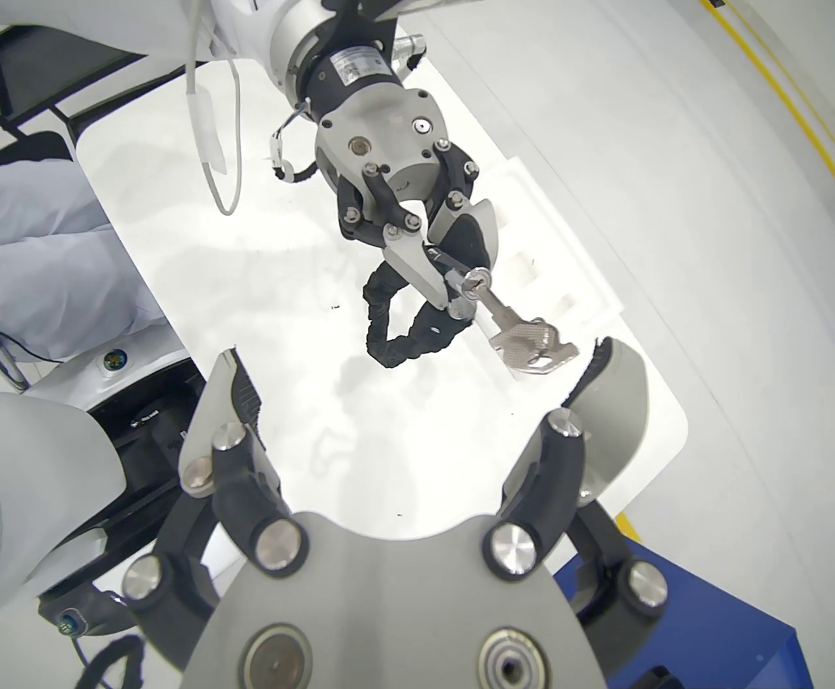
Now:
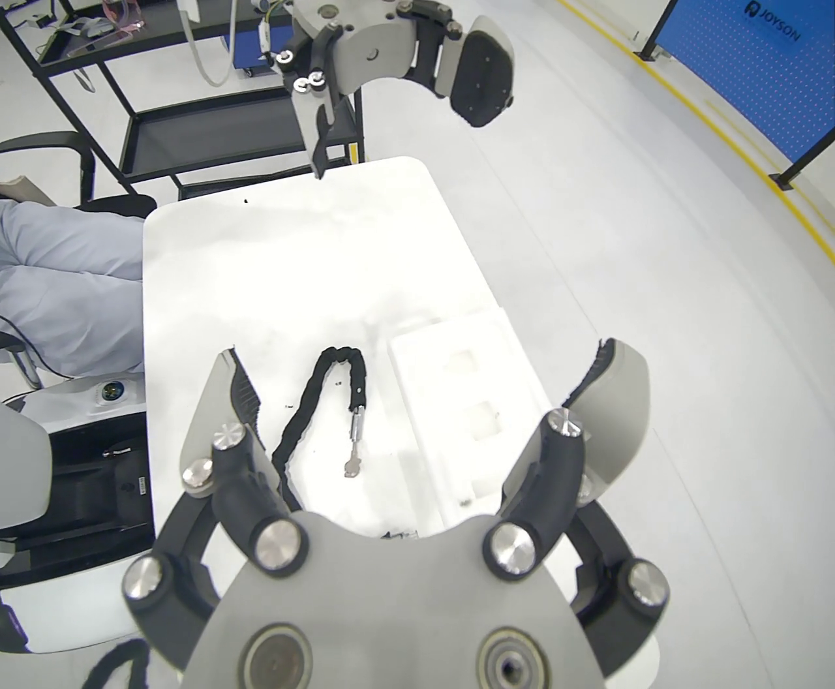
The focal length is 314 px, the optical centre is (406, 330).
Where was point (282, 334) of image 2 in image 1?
[297, 239]
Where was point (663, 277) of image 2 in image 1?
[616, 117]
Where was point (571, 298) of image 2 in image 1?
[535, 155]
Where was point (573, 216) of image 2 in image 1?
[522, 61]
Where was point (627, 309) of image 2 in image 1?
[588, 156]
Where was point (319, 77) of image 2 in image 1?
moved
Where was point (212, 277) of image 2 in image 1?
[190, 196]
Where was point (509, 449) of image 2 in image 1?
[547, 290]
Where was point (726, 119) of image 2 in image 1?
out of view
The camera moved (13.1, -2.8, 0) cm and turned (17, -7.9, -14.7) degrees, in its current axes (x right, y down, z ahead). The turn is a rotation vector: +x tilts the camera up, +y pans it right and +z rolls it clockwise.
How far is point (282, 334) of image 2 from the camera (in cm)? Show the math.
Same point in image 1: (297, 239)
Lens distortion: small
Without the rotation = (297, 239) rotated by (-17, 7.9, 14.7) degrees = (360, 318)
Parallax in x = 360 − 282 = 78 px
Pixels from centre = 360 − 406 = -46 px
Depth = (focal length × move right − pixels from centre × move ahead) / parallax = (314 × 13.1 − (-46) × 0) / 78 = (4113.4 − 0) / 78 = 4113.4 / 78 = 52.7 cm
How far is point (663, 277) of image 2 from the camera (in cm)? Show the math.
Same point in image 1: (616, 117)
Lens distortion: too large to triangulate
Depth by eye ≈ 135.0 cm
